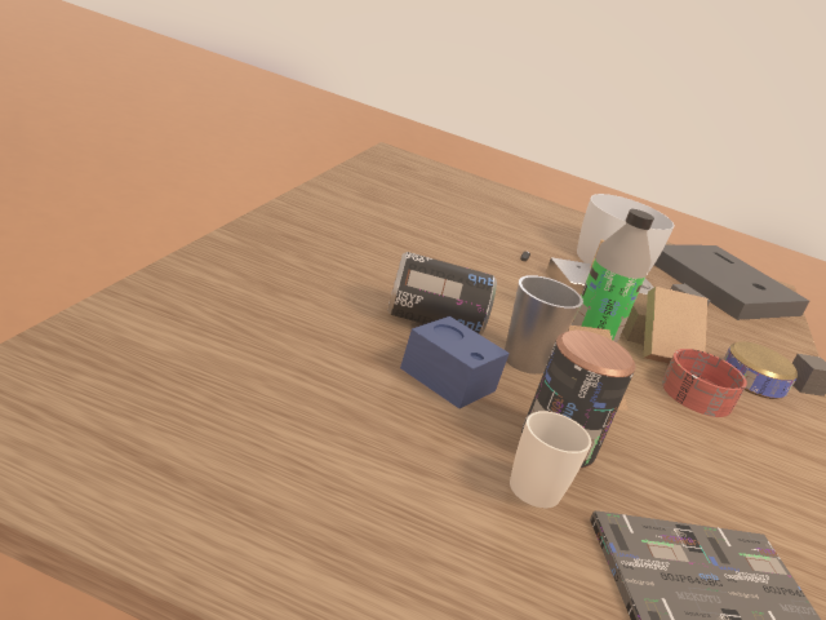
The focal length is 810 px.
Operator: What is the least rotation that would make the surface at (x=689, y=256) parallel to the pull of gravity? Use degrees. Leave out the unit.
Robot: 90
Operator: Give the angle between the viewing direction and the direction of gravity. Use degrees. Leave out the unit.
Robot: 64
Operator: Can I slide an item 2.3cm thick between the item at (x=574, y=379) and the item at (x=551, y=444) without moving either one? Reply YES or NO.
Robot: NO
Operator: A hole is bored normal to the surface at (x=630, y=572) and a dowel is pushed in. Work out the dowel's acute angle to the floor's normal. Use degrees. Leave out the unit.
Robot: 1
